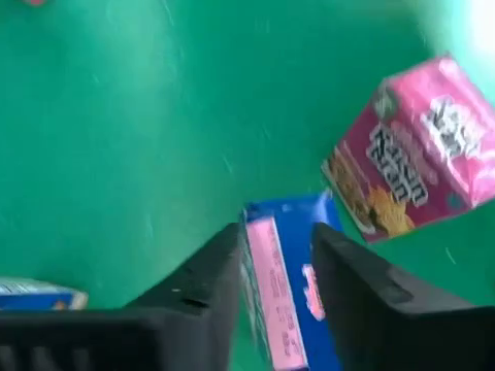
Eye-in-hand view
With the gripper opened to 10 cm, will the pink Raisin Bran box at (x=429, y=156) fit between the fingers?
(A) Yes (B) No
A
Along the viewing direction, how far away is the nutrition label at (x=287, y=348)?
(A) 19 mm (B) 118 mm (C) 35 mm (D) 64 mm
B
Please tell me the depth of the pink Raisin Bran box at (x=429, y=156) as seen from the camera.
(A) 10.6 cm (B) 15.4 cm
B
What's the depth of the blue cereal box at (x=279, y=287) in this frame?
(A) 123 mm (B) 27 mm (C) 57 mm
A
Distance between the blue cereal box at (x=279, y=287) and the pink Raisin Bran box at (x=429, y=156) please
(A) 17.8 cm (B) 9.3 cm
B
